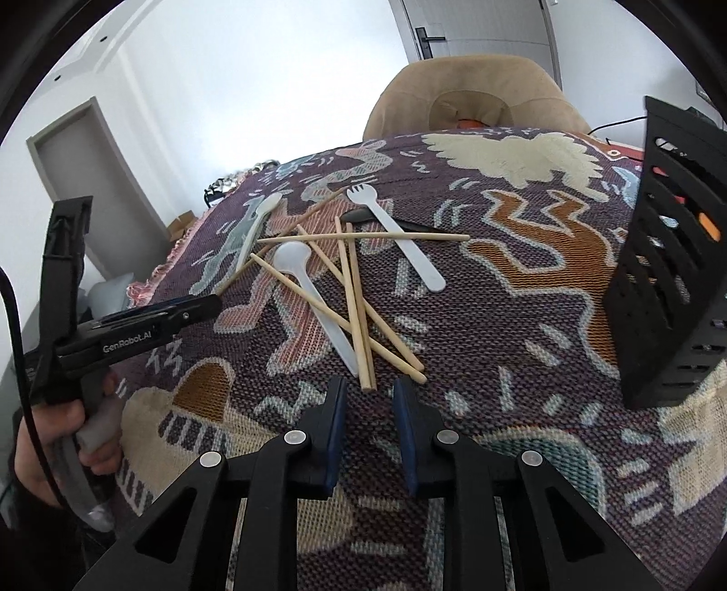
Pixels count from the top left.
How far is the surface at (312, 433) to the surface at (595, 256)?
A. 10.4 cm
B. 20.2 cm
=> B.
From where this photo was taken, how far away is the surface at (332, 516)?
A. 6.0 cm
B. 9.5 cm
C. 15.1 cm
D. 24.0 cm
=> B.
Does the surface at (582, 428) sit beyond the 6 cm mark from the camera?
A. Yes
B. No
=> A.
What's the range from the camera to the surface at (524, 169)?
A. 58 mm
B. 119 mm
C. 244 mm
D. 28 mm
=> C.
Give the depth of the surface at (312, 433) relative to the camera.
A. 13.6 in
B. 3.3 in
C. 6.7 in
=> B.
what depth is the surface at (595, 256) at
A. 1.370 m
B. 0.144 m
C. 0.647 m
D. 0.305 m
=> B.
